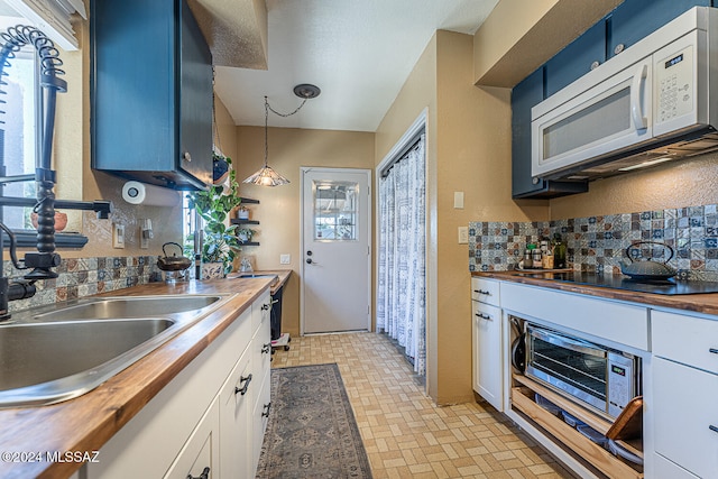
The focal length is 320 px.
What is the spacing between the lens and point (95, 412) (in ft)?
1.35

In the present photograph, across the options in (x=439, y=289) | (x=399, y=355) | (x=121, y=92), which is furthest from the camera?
(x=399, y=355)

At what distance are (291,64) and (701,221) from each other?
2.74 meters

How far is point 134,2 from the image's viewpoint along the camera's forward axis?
133cm

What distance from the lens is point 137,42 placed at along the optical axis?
1.33 meters

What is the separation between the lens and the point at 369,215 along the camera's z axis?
13.3ft

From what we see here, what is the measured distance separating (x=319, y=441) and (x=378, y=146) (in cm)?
316

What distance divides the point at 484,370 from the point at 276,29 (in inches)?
104

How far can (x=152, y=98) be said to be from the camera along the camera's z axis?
1330mm

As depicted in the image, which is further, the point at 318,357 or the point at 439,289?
the point at 318,357

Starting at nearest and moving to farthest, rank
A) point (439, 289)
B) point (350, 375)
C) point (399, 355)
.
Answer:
point (439, 289), point (350, 375), point (399, 355)

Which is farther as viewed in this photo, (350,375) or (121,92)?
(350,375)

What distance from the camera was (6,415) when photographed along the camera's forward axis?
0.41 metres

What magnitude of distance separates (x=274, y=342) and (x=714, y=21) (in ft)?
11.6

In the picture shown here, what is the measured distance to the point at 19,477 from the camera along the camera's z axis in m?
0.30

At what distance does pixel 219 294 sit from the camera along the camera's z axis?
4.41ft

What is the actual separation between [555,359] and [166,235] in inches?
88.6

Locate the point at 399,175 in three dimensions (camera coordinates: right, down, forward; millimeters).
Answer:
(405, -632, 3160)

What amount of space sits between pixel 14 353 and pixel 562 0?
7.91 ft

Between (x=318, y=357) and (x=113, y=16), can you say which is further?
(x=318, y=357)

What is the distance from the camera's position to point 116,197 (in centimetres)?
147

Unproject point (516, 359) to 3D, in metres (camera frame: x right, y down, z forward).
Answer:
(0.87, 0.66, 1.77)

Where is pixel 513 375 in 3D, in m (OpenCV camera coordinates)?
(0.86, 0.76, 1.79)
